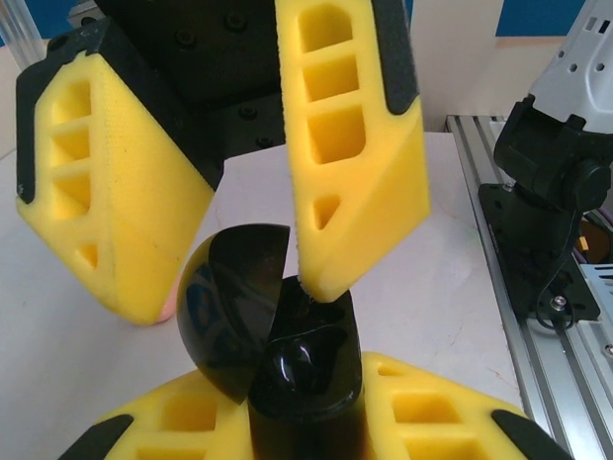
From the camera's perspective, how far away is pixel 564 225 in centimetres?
35.4

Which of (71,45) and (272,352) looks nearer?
(272,352)

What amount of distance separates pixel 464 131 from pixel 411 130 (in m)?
0.602

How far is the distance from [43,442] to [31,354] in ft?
0.288

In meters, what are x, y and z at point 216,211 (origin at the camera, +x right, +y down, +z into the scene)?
(-0.113, -0.024, 0.485)

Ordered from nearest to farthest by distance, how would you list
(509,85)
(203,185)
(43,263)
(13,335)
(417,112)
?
(417,112)
(203,185)
(13,335)
(43,263)
(509,85)

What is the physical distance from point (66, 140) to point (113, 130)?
11 mm

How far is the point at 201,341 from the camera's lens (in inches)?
2.56

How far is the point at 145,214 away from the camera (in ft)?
0.321

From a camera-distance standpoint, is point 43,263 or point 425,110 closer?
point 43,263

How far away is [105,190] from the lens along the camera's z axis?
86 millimetres

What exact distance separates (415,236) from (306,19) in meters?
0.376

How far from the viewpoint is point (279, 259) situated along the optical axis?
7.5 cm

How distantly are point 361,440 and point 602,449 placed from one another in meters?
0.297

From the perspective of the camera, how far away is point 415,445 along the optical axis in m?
0.060

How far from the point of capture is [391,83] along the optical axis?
0.070 metres

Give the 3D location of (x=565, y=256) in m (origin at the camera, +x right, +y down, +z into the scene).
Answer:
(0.244, 0.025, 0.364)

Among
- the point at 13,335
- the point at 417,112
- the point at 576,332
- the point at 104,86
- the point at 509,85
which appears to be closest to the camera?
the point at 417,112

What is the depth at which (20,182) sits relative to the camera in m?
0.091

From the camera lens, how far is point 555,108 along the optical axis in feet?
0.986

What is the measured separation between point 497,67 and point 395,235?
0.636 meters

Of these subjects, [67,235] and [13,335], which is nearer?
[67,235]

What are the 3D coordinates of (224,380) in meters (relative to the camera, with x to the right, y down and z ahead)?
(-0.014, 0.025, 0.065)
